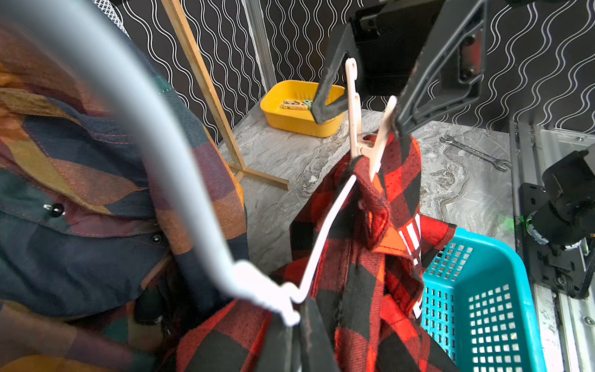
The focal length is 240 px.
Find the difference in distance from the camera, the point at (291, 67) versus the point at (321, 30). In cm, please. Use a full sentence.
The additional distance from the camera to the point at (291, 67), beyond the point at (321, 30), is 13.7 cm.
Work out which of the point at (548, 118) and the point at (84, 243) is closer to the camera. Use a full sentence.
For the point at (548, 118) versus the point at (84, 243), closer to the camera is the point at (84, 243).
Depth estimate for the point at (237, 101), please. In cm, please. Use a full sentence.
Measured from the camera, the point at (237, 101) is 75.2 cm away.
